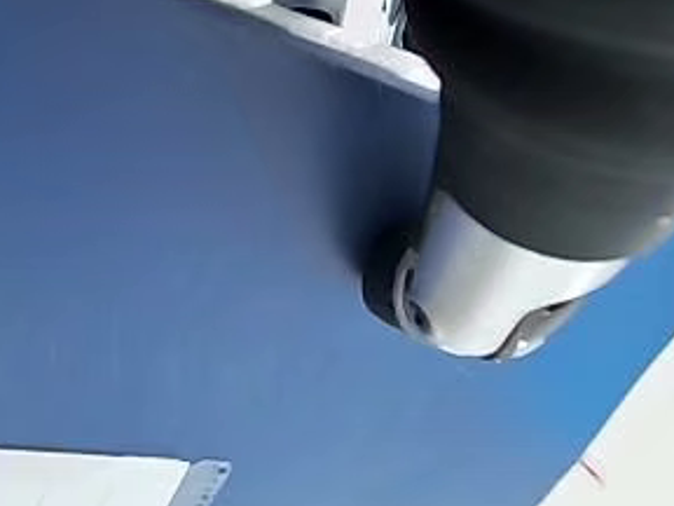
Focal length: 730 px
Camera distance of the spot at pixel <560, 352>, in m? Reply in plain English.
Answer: Somewhere near 0.149 m.
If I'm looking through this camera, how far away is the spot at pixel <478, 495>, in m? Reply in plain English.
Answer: Roughly 0.170 m.
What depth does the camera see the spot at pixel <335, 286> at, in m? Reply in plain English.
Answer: The camera is 0.129 m from the spot at pixel <335, 286>.
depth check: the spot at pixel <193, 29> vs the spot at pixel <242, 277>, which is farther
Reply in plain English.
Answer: My answer is the spot at pixel <242, 277>.
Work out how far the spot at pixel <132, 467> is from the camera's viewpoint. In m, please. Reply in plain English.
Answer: Roughly 0.130 m.
